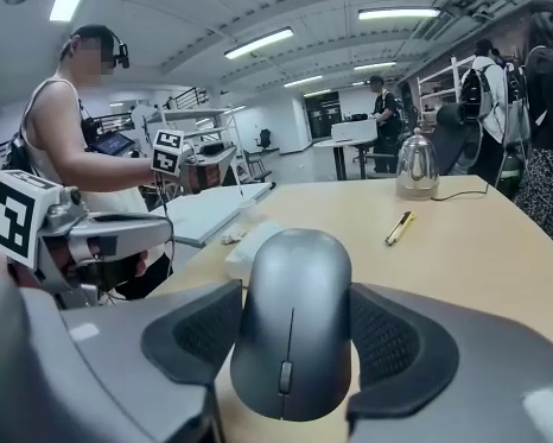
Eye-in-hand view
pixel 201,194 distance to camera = 127.9 centimeters
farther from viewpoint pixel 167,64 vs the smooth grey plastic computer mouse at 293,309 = pixel 167,64
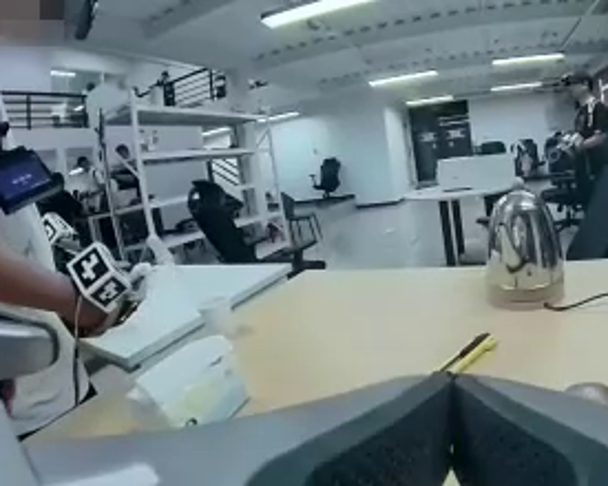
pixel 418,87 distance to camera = 466.6 centimeters
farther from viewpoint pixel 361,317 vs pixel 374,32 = pixel 374,32
